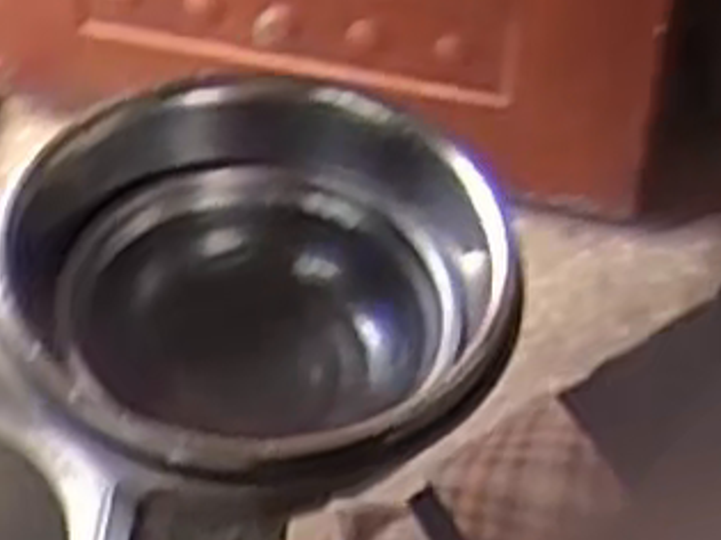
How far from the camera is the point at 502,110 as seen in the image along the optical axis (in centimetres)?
203.0

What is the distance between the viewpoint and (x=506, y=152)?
6.786 ft

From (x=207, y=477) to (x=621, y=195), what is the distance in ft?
4.835

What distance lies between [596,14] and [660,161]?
24.9 centimetres

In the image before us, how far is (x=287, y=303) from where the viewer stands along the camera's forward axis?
2.933 feet

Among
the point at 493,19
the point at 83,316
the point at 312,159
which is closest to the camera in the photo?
the point at 83,316

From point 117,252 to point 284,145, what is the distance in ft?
0.374

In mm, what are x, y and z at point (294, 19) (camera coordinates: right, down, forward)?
(-84, -314, 1998)

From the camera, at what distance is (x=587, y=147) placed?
206.3 centimetres

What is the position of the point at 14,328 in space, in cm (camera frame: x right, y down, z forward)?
(-16.4, 2.8, 74.3)

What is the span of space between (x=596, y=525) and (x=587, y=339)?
1.595 metres

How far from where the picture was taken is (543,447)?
1.572 ft

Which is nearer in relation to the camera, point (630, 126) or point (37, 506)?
point (37, 506)

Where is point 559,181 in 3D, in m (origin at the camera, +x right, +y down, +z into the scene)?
(0.258, -0.114, 2.085)

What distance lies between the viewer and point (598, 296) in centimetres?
208.1

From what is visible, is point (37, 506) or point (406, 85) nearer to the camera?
point (37, 506)

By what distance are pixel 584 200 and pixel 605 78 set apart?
0.558 ft

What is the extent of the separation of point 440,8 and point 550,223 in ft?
1.180

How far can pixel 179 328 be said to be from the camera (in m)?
0.846

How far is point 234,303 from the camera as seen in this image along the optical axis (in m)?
0.881

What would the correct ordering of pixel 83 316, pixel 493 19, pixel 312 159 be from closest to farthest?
pixel 83 316 < pixel 312 159 < pixel 493 19

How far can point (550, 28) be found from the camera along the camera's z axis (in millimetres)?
1938

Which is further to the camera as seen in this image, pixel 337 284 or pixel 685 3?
pixel 685 3
